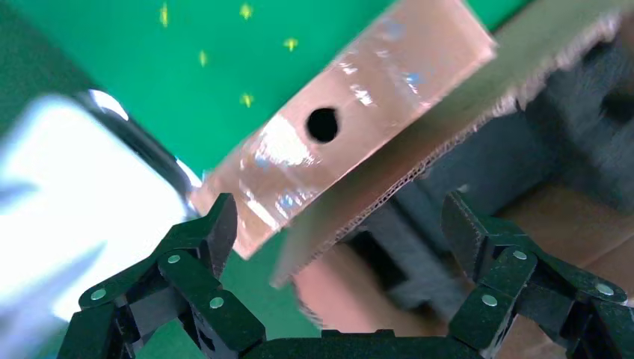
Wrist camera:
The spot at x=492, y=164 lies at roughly 43.5 cm from the camera.
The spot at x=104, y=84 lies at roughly 42.8 cm from the camera.
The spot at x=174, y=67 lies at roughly 41.4 cm from the camera.
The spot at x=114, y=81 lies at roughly 42.6 cm from the camera.
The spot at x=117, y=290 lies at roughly 8.9 cm from the camera.
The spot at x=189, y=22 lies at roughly 39.4 cm from the camera.
